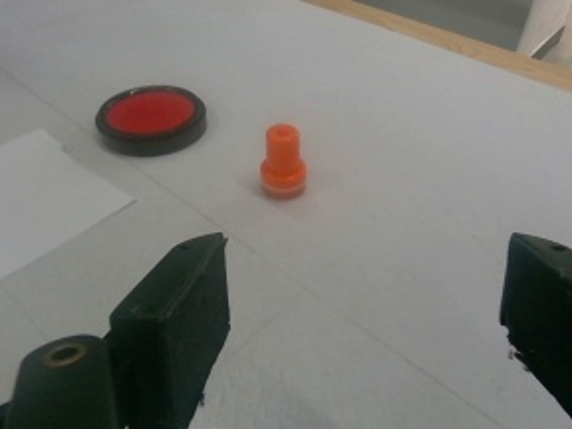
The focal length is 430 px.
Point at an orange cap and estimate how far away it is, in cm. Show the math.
Pixel: (283, 167)
Endpoints: (283, 124), (283, 197)
Apparent size = 197 − 124 = 73 px
Actual size ≈ 4.0 cm
Distance = focal length × actual size ÷ apparent size = 430 × 4.0 ÷ 73 = 23.6 cm
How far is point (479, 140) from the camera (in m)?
0.297
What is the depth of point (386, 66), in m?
0.374
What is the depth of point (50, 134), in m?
0.281
